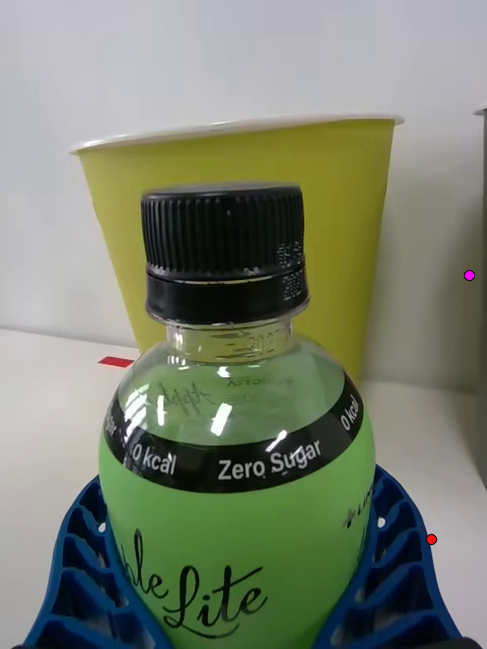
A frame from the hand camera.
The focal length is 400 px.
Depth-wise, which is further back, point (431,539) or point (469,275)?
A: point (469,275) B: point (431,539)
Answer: A
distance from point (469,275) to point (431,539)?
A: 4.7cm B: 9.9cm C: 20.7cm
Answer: C
